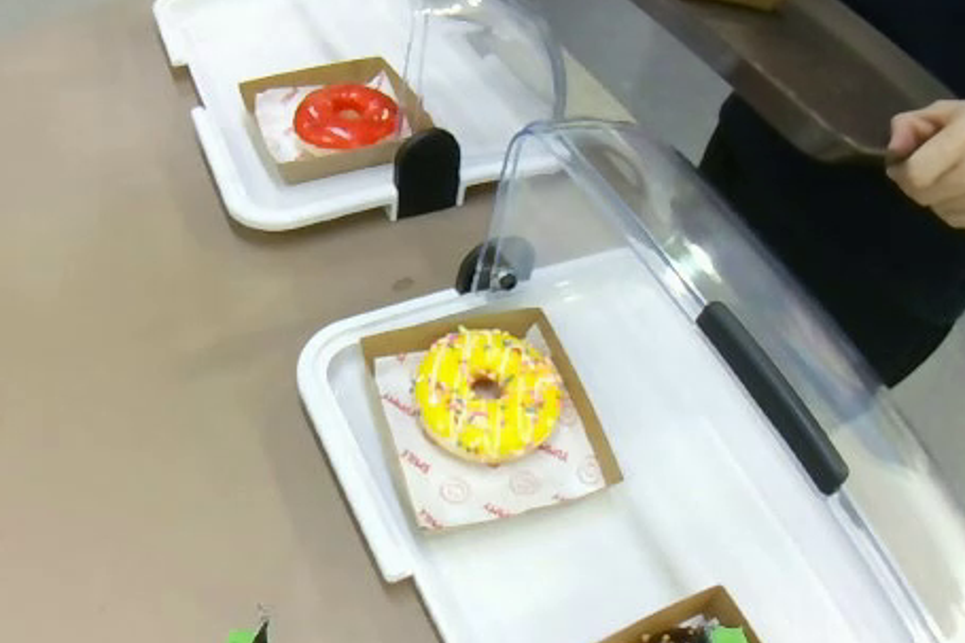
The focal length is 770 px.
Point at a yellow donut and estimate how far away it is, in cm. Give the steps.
Location: (488, 393)
Opposite edges: (421, 363), (552, 428)
Size in pixels = sqrt((552 - 421)^2 + (428 - 363)^2) = 146 px
Physical size: about 9.2 cm
Depth = focal length * physical size / size in pixels = 770 * 9.2 / 146 = 48.5 cm
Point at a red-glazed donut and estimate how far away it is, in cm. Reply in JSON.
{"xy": [342, 117], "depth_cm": 61.1}
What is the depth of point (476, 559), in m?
0.45
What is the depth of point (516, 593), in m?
0.44
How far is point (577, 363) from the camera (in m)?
0.53
